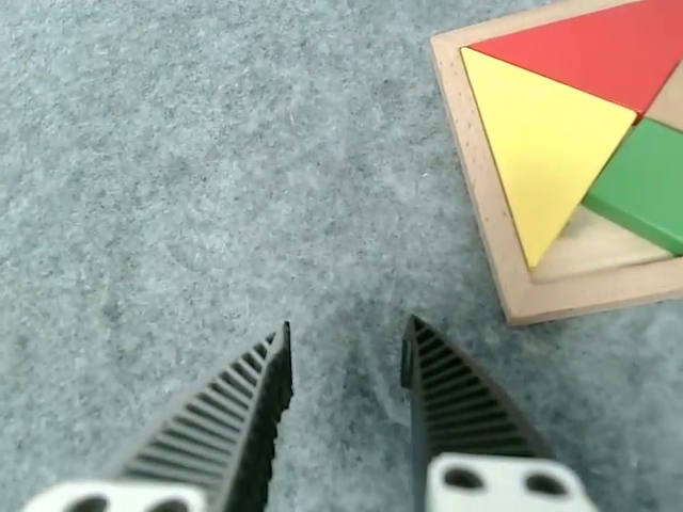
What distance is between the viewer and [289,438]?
161 millimetres

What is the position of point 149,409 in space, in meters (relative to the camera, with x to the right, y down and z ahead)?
(-0.064, 0.055, 0.172)

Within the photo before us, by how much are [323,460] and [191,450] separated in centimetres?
8.1

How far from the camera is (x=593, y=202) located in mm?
154

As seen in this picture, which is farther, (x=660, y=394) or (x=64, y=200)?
(x=64, y=200)

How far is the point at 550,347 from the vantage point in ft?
0.50

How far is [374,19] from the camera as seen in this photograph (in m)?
0.20

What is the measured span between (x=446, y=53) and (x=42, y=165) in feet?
0.56

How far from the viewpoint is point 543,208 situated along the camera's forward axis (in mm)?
159

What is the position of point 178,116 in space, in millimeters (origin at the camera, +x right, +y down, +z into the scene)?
(-62, -55, 199)

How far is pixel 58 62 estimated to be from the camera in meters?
0.22

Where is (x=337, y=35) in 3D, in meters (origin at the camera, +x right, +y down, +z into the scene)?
(0.003, -0.088, 0.197)

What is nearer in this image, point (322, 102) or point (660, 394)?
point (660, 394)

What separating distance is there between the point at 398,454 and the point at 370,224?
7.7 cm

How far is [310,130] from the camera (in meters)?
0.19

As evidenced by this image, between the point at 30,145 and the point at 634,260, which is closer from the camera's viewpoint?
the point at 634,260

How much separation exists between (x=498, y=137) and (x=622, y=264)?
5.7 cm

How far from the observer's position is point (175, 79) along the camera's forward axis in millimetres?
206

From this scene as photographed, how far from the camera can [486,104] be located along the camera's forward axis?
6.75 inches

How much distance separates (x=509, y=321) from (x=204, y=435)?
0.10 meters

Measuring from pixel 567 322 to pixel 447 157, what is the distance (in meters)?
0.07
